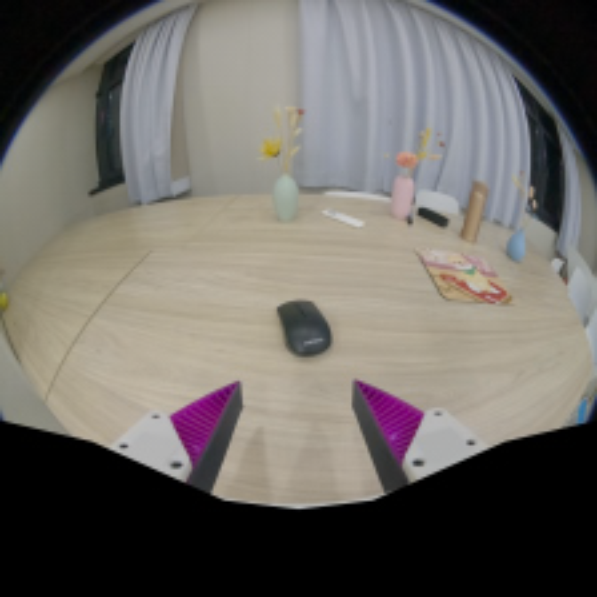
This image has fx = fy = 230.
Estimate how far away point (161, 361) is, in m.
0.277
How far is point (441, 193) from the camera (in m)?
1.108
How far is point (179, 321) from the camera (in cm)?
33.8
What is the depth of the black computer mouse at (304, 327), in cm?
30.1
